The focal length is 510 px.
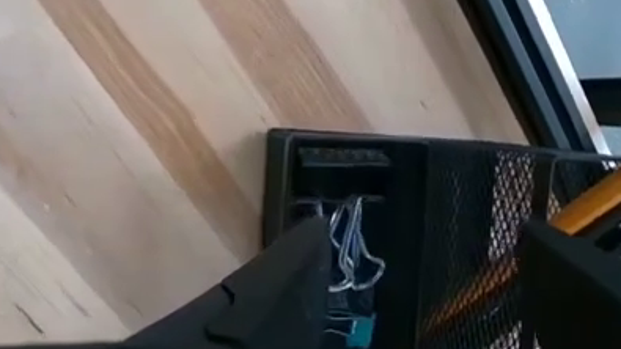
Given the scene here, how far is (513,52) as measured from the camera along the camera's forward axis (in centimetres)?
21.0

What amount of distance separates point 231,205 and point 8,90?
0.268ft

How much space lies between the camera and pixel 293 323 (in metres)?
0.078

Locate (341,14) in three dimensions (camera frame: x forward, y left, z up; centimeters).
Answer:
(20.6, -1.3, 6.5)

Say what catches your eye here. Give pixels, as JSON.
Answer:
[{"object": "black mesh organizer", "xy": [340, 159]}]

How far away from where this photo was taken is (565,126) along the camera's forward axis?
0.221m

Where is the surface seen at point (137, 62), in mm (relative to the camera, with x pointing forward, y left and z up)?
(188, 60, 40)

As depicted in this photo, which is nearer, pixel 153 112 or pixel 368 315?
pixel 153 112

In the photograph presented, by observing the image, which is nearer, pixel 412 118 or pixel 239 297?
pixel 239 297

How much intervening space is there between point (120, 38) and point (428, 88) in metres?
0.122

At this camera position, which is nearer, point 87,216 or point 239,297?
point 239,297

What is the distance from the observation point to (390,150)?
19.4 centimetres

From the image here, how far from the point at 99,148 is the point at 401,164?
0.108m

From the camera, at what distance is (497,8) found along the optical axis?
0.207m

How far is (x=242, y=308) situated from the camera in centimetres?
6.8

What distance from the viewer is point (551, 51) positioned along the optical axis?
210 mm

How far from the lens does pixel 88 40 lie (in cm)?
18.3

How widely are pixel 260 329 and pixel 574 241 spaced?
59mm
